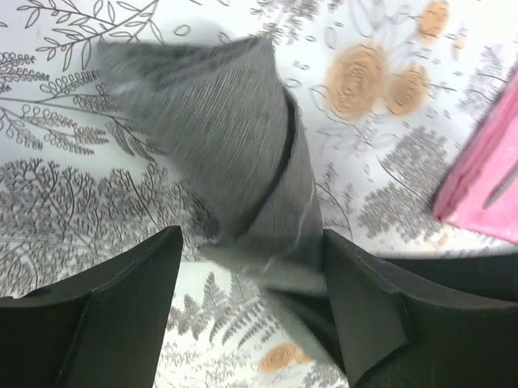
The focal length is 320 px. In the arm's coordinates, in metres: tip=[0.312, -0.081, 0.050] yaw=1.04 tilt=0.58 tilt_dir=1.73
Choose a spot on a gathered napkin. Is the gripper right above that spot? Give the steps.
Gathered napkin: pixel (216, 107)
Going straight down, the gripper lands at: (249, 235)
Error right in the picture ≈ -0.016 m
Error up in the picture ≈ 0.063 m
Picture right, in the arm's axes = (cos(yaw), sin(yaw)) = (cos(1.04), sin(1.04)) = (0.506, 0.862)
Picture up, in the arm's axes = (-sin(yaw), cos(yaw)) = (-0.862, 0.506)
Move = error right * picture right + error up * picture up = -0.016 * (0.506, 0.862) + 0.063 * (-0.862, 0.506) = (-0.062, 0.018) m
New position = tip + move = (0.312, -0.081) + (-0.062, 0.018) = (0.250, -0.063) m
Distance to move = sqrt((-0.062)^2 + 0.018^2) = 0.065 m
Lined up (within 0.02 m)? 0.065 >= 0.02, so no
